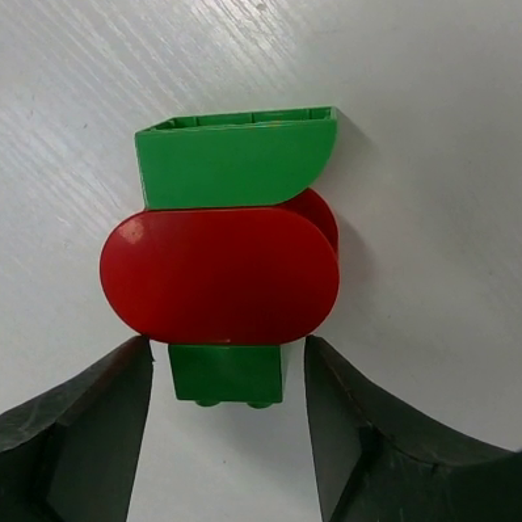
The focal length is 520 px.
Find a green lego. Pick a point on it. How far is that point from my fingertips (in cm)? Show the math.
Where the fingertips would meet: at (225, 347), depth: about 14.9 cm
Green lego: at (248, 159), depth: about 11.3 cm
Ahead = object depth - fingertip depth = 11.3 - 14.9 = -3.6 cm
Right of the fingertips: about 0.6 cm
Down from the fingertips: about -4.6 cm
Total distance = sqrt(ahead^2 + right^2 + down^2) = sqrt((-3.6)^2 + 0.6^2 + (-4.6)^2) = 5.9 cm
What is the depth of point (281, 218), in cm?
11.7
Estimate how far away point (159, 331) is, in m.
0.134
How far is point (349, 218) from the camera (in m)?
0.153
